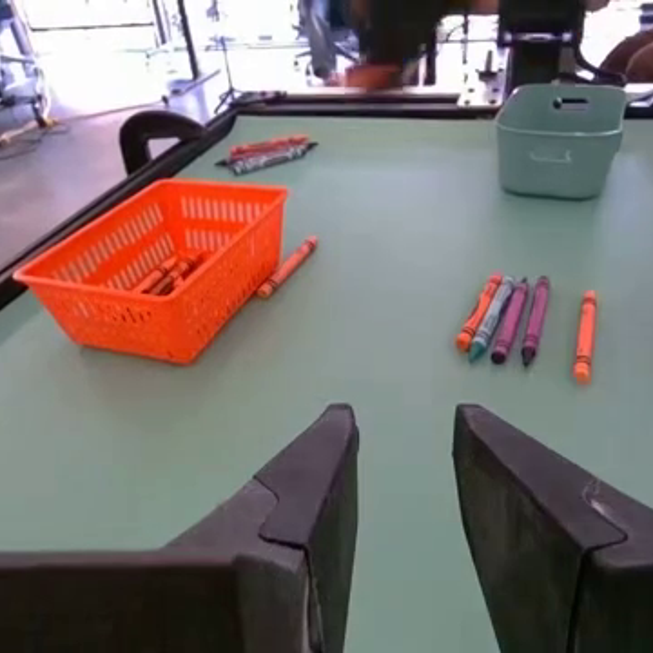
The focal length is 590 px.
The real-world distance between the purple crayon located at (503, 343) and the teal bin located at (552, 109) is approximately 358 mm.
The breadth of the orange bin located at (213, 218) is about 160 mm.
